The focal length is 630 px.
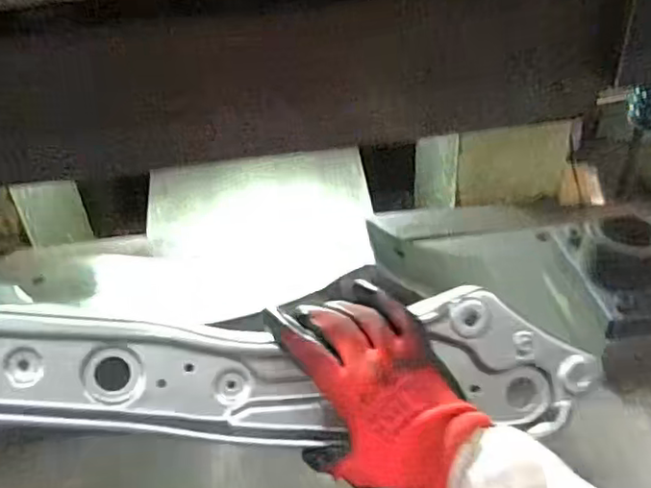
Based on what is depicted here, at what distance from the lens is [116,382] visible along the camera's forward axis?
0.438m

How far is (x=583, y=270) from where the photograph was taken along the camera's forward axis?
23.39 inches

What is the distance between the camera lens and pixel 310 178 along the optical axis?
1.317 meters

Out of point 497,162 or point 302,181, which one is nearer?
point 497,162

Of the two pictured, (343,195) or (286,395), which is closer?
(286,395)

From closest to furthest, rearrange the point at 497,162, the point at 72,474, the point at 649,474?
the point at 649,474 < the point at 72,474 < the point at 497,162

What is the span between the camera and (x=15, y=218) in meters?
0.949

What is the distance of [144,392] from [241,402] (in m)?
0.069

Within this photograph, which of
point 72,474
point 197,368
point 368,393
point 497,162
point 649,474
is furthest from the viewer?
point 497,162

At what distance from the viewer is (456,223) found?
3.259 feet

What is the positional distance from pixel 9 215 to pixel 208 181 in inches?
18.39

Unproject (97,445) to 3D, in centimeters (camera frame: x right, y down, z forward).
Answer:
(-21.5, 19.0, 59.0)

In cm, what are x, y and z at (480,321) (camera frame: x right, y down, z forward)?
(11.4, 5.7, 47.1)

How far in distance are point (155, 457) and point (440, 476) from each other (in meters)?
0.322

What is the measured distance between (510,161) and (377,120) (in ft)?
1.399

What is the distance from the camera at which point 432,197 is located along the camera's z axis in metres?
1.159

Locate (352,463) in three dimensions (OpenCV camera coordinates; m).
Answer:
(0.017, 0.143, 0.413)

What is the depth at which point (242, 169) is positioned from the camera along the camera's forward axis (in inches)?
53.79

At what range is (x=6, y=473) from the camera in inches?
21.72

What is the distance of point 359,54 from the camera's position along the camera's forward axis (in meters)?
1.314

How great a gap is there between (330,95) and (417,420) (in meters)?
1.084

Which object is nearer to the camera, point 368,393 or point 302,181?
point 368,393

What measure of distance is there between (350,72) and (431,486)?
1.085 metres
